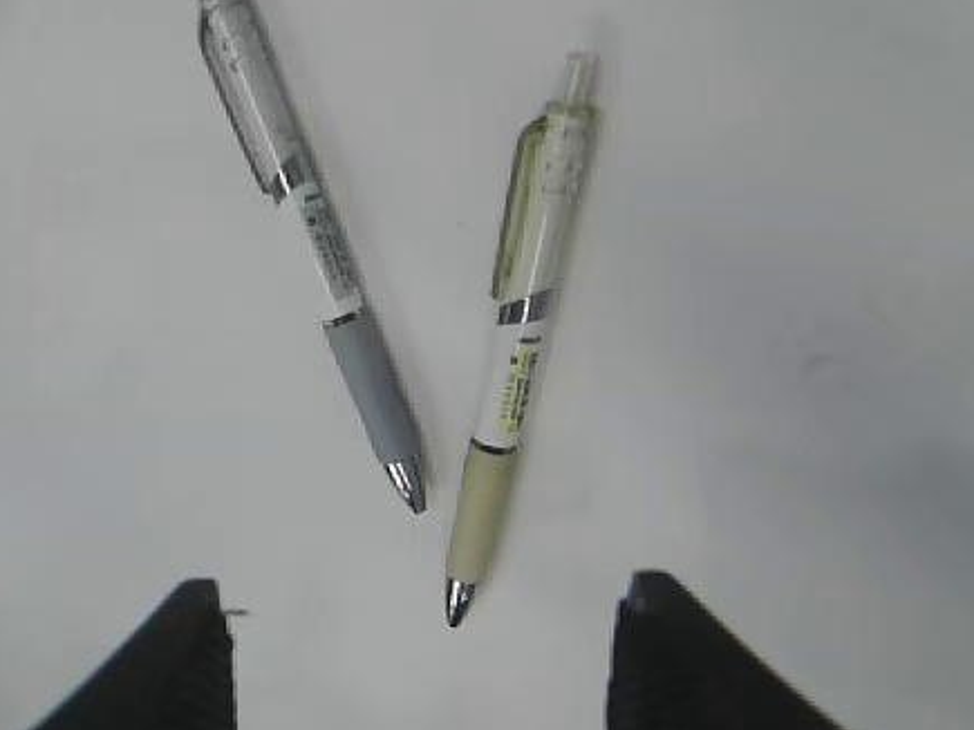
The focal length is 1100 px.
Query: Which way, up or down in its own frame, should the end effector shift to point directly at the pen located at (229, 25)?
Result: up
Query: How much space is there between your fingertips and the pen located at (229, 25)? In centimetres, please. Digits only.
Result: 18.4
